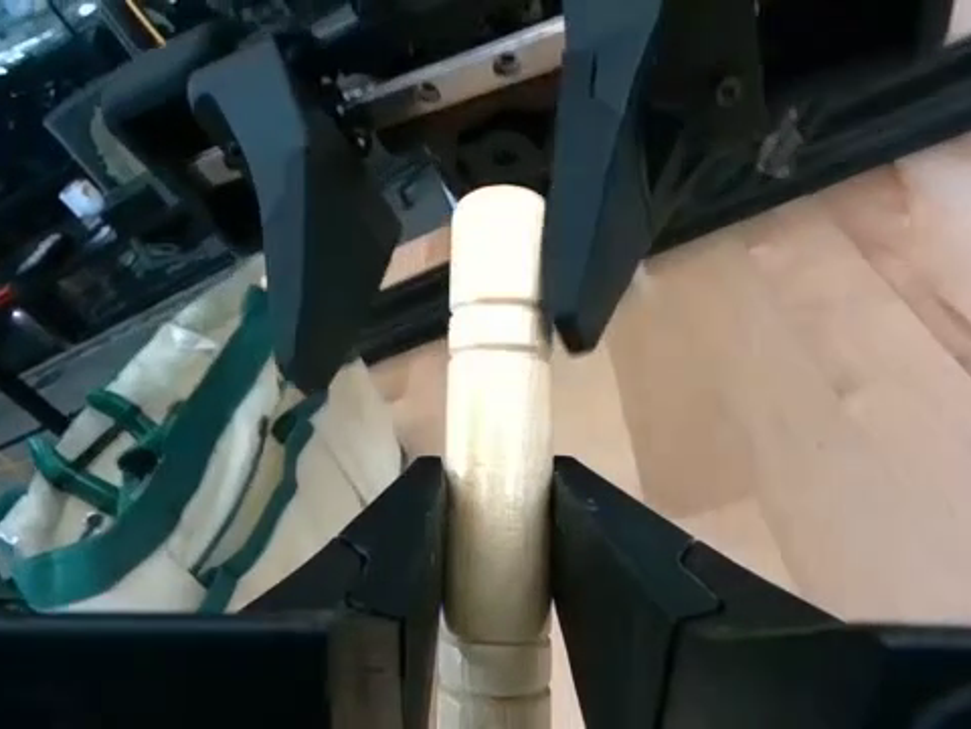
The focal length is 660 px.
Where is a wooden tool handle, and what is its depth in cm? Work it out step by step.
Position in the image: (500, 408)
Edges: (441, 456), (552, 457)
Size in the image = sqrt((552 - 441)^2 + (457 - 456)^2) = 111 px
Actual size ≈ 1.8 cm
Distance = focal length * actual size / size in the image = 660 * 1.8 / 111 = 10.7 cm
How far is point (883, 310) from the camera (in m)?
0.320
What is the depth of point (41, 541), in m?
0.263
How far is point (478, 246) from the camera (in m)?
0.111
